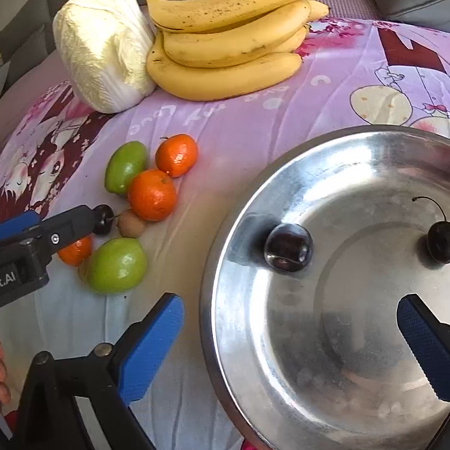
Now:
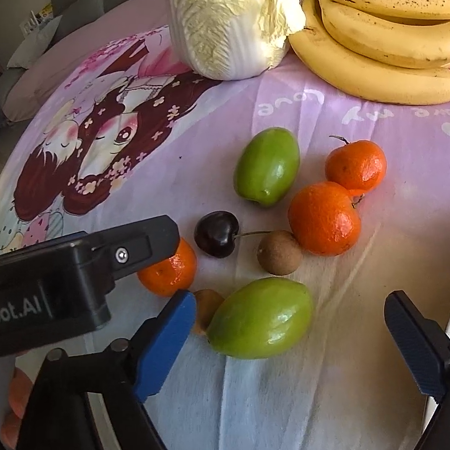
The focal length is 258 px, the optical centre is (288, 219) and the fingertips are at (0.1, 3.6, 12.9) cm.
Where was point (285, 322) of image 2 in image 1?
[127, 264]
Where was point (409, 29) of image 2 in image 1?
[227, 34]
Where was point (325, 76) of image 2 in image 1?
[174, 92]
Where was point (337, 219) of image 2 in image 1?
[149, 192]
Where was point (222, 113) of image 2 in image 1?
[111, 138]
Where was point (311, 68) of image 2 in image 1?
[164, 89]
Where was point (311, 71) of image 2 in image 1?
[165, 91]
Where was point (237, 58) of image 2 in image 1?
[115, 97]
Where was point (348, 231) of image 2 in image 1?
[159, 200]
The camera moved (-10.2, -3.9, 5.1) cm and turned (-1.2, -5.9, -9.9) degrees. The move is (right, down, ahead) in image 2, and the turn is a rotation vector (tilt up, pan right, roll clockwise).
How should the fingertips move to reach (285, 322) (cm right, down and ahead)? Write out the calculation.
Same point in image 1: (127, 264)
Lens distortion: too large to triangulate
Depth: about 10.7 cm
Right of the camera: about -0.2 cm
Down from the camera: about 4.5 cm
From the fingertips = (right, down, depth) - fingertips = (-0.2, 4.5, 10.7) - (0.1, 3.6, 12.9) = (-0.3, 0.9, -2.2) cm
Would the fingertips close on that exact spot? yes
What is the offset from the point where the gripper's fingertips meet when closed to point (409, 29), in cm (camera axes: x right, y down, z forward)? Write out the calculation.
Same point in image 1: (227, 34)
Lens distortion: too large to triangulate
Depth: about 14.3 cm
Right of the camera: about 9.4 cm
Down from the camera: about -14.7 cm
From the fingertips = (right, down, depth) - fingertips = (9.4, -14.7, 14.3) - (0.1, 3.6, 12.9) = (9.3, -18.3, 1.4) cm
Would the fingertips close on that exact spot? no
